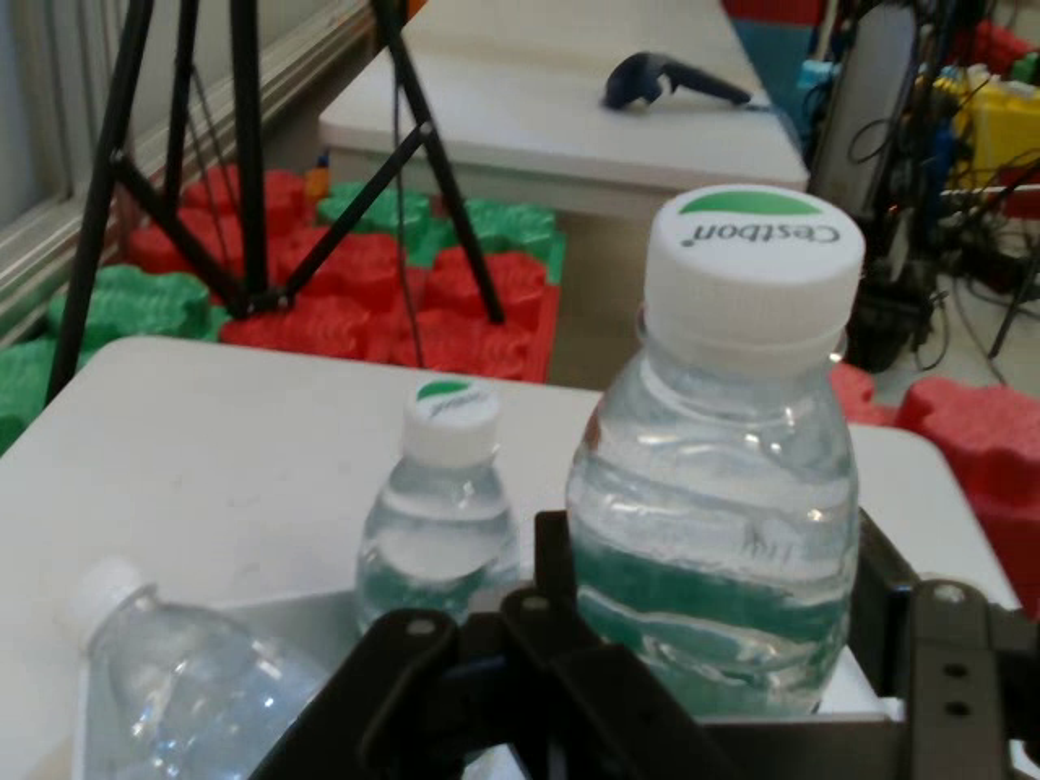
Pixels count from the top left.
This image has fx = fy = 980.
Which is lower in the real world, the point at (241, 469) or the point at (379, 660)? The one that's lower is the point at (241, 469).
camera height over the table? The camera is 37.1 centimetres above the table.
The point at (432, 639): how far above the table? Measured up from the table, the point at (432, 639) is at 27.4 centimetres.
